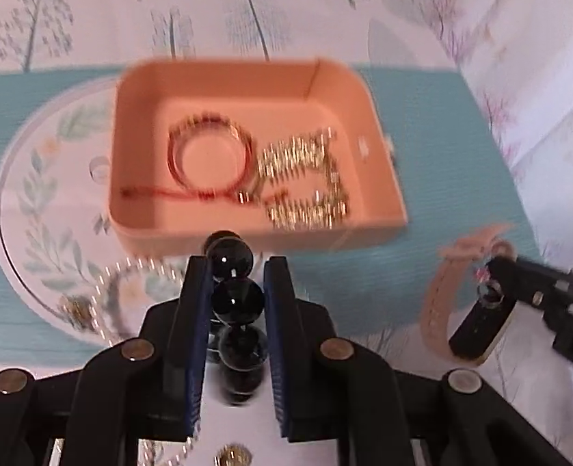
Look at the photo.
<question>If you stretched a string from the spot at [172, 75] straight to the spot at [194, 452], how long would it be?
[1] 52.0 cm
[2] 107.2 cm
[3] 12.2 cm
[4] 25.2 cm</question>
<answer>4</answer>
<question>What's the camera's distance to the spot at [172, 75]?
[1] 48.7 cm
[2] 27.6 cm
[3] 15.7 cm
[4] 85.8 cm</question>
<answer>2</answer>
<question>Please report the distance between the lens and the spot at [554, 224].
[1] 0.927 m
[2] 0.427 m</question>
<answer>2</answer>
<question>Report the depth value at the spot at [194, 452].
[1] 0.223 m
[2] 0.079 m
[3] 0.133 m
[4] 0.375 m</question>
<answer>1</answer>
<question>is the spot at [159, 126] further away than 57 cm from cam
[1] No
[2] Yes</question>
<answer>1</answer>
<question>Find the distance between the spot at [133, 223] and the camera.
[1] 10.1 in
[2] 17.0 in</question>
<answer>1</answer>
